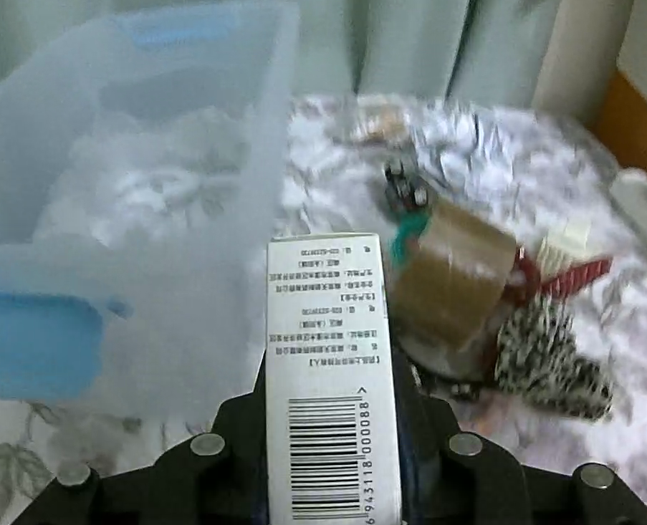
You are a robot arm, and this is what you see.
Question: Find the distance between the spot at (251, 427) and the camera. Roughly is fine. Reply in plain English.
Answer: About 9 centimetres from the camera.

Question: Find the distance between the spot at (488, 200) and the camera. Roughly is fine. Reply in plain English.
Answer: About 39 centimetres from the camera.

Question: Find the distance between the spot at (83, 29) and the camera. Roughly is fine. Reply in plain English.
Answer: About 31 centimetres from the camera.

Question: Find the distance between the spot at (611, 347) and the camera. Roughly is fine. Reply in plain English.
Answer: About 28 centimetres from the camera.

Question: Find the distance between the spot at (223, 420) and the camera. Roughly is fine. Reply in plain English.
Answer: About 9 centimetres from the camera.

